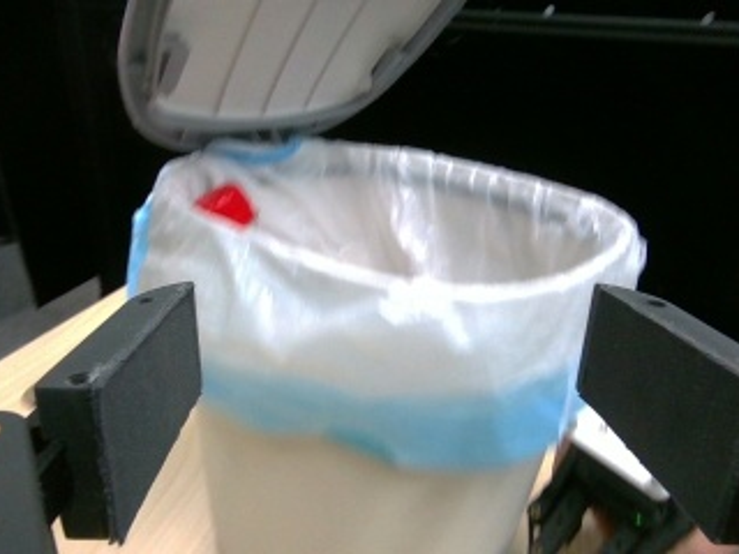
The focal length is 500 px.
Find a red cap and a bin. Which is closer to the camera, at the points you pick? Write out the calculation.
Red cap: at (227, 206), depth ≈ 27.3 cm
Bin: at (366, 485), depth ≈ 19.7 cm
Comparison: 19.7 < 27.3
Answer: bin
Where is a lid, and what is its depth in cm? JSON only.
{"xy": [273, 58], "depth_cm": 25.9}
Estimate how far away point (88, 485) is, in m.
0.06
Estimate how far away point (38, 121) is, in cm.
135.8
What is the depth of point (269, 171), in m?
0.30
